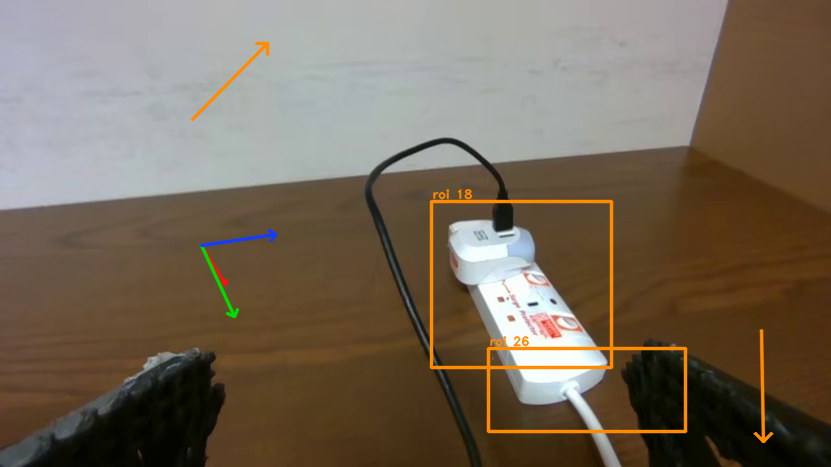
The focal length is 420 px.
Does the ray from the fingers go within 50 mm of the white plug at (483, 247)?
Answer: nope
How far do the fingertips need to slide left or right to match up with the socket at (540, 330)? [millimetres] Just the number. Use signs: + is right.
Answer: 91
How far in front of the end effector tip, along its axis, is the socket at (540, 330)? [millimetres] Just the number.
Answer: 173
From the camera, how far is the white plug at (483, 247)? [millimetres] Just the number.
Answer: 345
